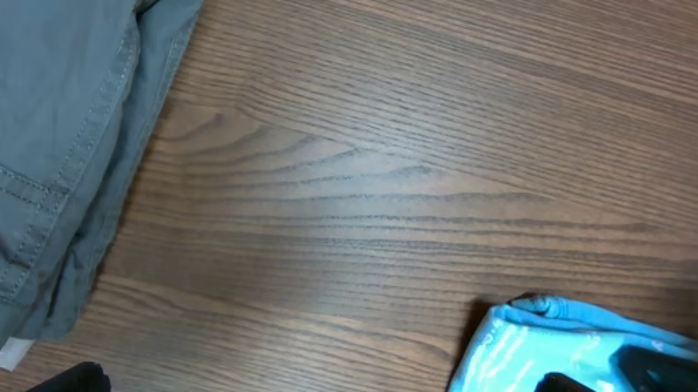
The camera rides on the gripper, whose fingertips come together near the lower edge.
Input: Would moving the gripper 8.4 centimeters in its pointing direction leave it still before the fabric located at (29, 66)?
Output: yes
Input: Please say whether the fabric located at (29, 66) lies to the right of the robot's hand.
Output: no
